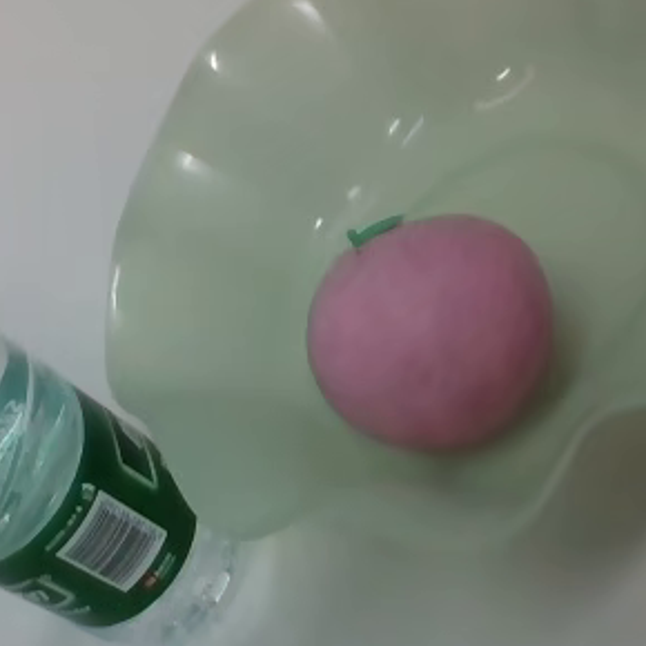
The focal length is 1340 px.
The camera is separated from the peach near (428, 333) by 13.4 inches.
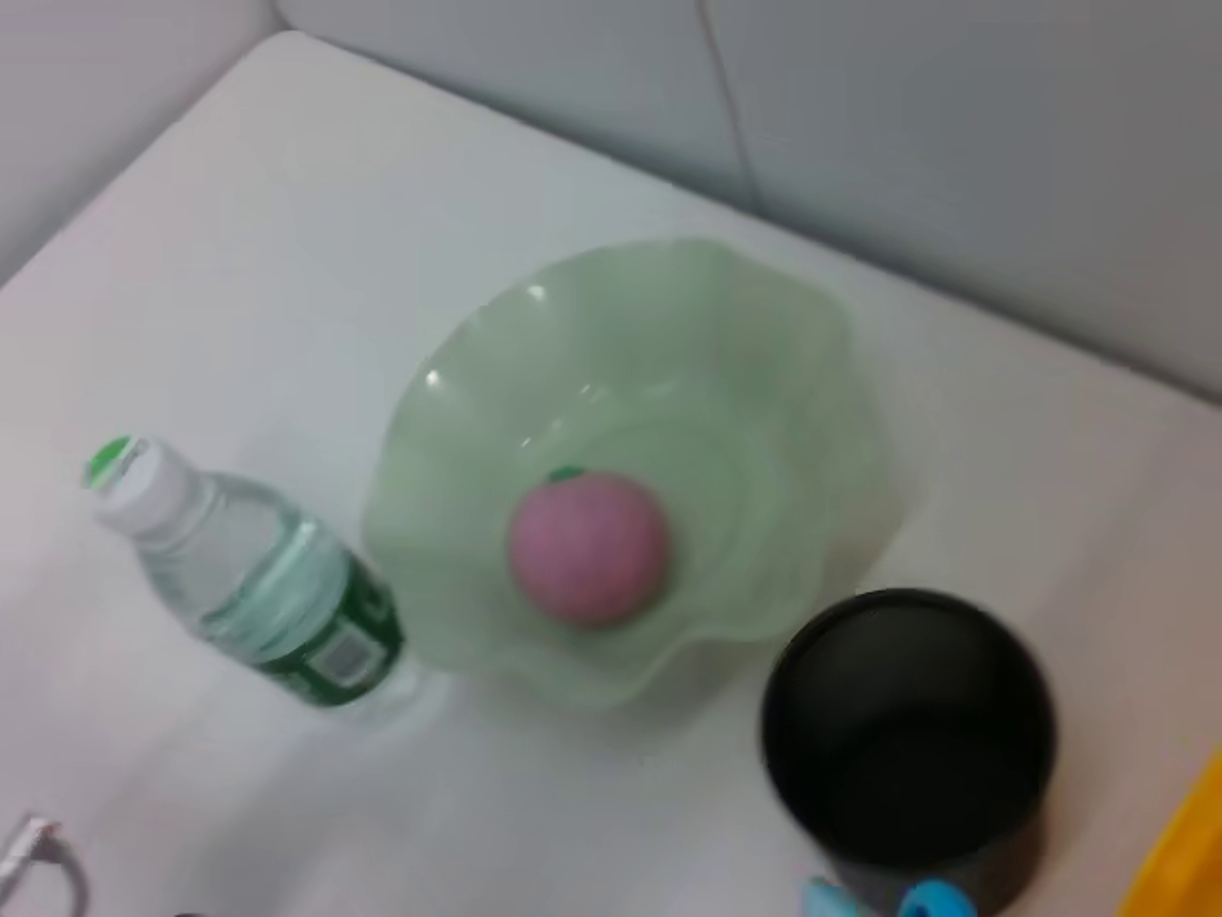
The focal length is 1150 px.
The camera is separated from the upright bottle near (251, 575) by 16.1 inches.
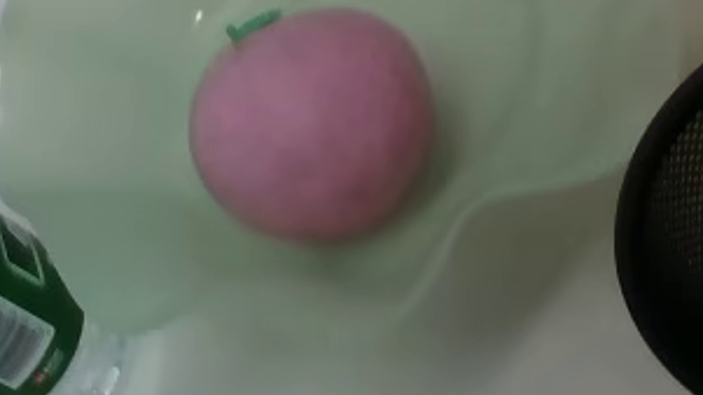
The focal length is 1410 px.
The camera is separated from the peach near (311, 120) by 14.2 inches.
